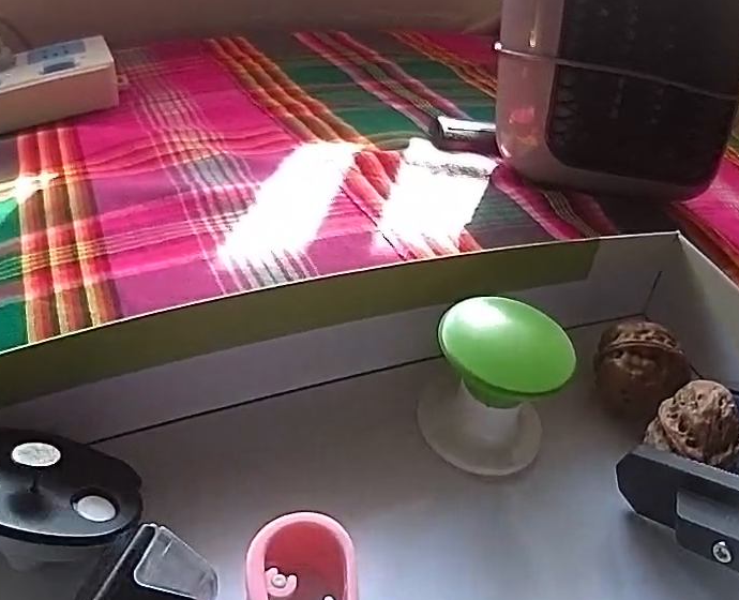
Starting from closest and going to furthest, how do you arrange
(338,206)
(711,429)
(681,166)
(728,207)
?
(711,429), (338,206), (681,166), (728,207)

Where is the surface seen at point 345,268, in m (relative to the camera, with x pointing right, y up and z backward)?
(-0.008, 0.011, -0.222)

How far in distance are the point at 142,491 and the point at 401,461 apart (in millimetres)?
63

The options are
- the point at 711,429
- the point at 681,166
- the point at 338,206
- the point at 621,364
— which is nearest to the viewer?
the point at 711,429

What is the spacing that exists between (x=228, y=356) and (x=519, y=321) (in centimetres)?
7.0

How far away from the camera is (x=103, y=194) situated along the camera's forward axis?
9.71 inches

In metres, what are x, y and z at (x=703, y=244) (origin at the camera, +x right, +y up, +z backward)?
(0.152, 0.033, -0.277)

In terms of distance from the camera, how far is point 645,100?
26.2cm

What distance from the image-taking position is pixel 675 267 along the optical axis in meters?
0.20

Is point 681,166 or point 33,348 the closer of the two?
point 33,348

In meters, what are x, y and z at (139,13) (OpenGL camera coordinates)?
(-0.159, 0.223, -0.441)

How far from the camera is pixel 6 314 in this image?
0.19 m

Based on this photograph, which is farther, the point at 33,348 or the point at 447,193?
the point at 447,193

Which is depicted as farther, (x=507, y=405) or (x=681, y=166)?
(x=681, y=166)

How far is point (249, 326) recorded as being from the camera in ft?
0.50

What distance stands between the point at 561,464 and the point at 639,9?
0.629 feet

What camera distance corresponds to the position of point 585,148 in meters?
0.27

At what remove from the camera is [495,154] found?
12.26 inches

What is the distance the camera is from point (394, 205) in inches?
10.28

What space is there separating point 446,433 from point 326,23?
0.42 m

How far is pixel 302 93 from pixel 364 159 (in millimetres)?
97

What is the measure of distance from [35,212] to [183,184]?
60 mm

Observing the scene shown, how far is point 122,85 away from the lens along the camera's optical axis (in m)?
0.35
